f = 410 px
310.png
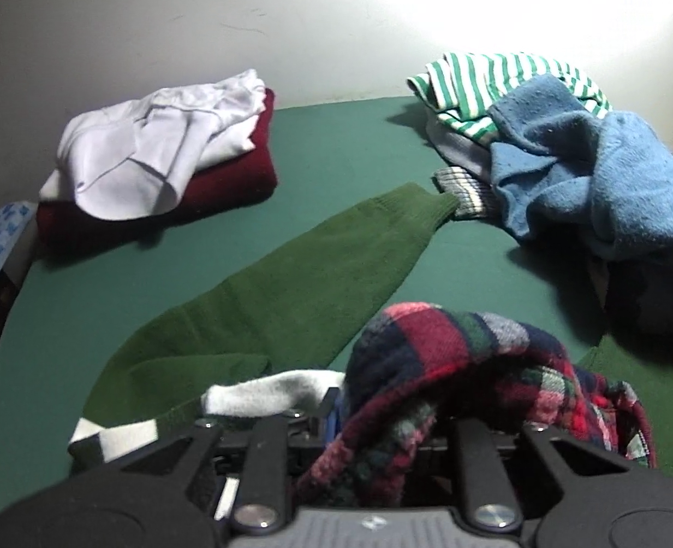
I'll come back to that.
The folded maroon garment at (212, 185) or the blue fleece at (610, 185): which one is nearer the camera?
The blue fleece.
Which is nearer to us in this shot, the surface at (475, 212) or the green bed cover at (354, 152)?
The surface at (475, 212).
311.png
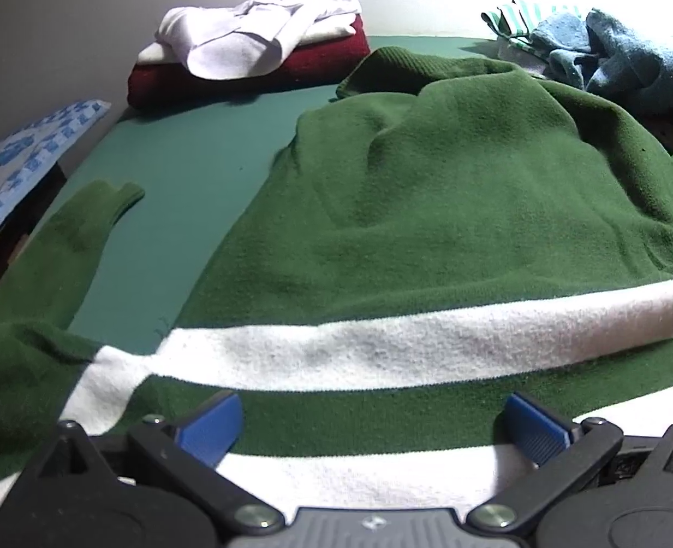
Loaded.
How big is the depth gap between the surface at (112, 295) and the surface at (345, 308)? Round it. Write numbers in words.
Four centimetres.
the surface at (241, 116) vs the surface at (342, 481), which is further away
The surface at (241, 116).
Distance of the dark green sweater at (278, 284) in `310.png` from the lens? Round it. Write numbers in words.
Thirty-one centimetres.
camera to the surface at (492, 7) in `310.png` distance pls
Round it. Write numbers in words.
Forty-nine centimetres.
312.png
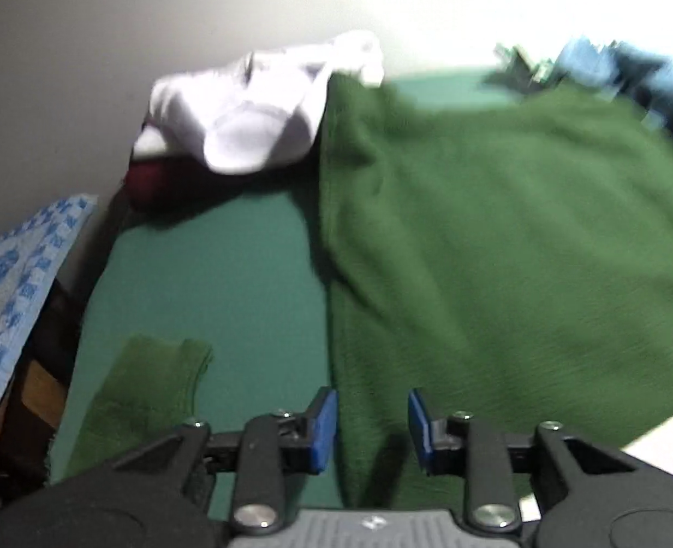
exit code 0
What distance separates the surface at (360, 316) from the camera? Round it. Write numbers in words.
Twenty-two centimetres.
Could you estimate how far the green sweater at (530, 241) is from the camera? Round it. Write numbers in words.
Twenty-four centimetres.
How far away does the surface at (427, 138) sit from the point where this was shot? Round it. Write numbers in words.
Thirty-five centimetres.
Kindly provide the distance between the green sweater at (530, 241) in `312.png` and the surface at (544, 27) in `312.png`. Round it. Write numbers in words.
Forty centimetres.
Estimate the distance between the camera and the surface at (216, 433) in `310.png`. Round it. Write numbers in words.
Nine centimetres.
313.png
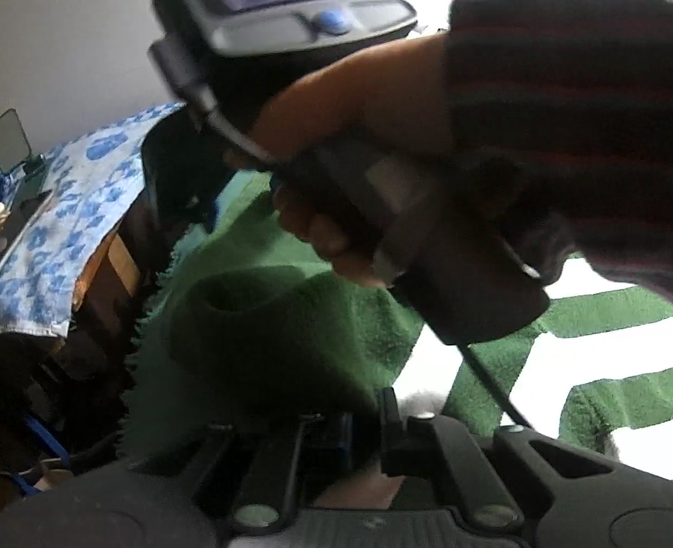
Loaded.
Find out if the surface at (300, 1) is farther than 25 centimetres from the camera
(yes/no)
No.
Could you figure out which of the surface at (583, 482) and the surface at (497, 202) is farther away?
The surface at (497, 202).
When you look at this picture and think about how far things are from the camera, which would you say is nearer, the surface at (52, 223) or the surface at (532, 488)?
The surface at (532, 488).
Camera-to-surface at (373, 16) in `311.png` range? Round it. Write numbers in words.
Fifty-five centimetres.
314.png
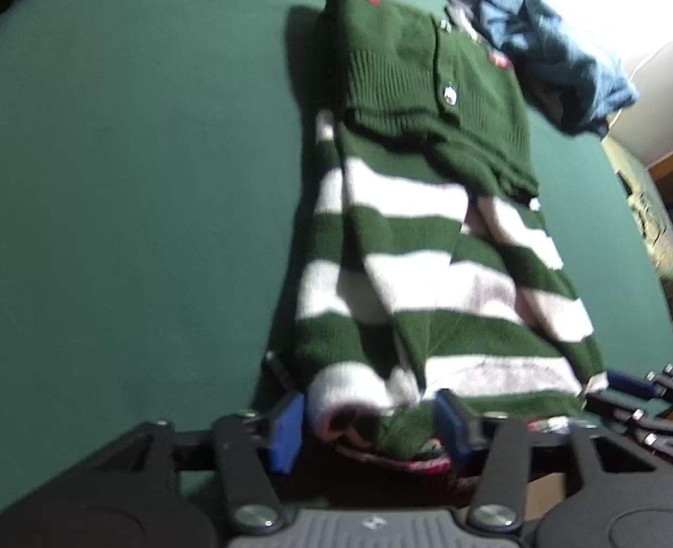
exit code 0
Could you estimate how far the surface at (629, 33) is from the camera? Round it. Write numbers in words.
Sixty-eight centimetres.
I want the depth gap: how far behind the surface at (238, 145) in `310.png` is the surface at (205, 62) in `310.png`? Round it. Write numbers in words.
Fourteen centimetres.
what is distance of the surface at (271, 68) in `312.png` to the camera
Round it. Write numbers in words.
Thirty-nine centimetres.
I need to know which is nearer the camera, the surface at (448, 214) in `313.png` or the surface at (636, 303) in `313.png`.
The surface at (448, 214) in `313.png`.
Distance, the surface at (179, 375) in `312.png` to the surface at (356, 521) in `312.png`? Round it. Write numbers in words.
Nineteen centimetres.
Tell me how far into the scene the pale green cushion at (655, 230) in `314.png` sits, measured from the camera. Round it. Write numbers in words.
Ninety-one centimetres.
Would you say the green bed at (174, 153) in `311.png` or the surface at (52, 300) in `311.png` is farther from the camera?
The green bed at (174, 153) in `311.png`.
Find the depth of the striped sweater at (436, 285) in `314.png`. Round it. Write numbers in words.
Twenty-one centimetres.
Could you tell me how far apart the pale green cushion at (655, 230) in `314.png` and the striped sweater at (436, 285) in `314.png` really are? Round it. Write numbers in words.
One hundred twelve centimetres.
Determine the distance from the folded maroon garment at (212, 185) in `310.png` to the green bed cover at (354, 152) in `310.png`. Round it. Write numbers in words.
Seventeen centimetres.
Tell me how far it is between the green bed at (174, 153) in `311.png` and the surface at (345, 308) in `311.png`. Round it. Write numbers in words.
Twenty-four centimetres.
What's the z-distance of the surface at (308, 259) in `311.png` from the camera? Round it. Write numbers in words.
Twenty centimetres.
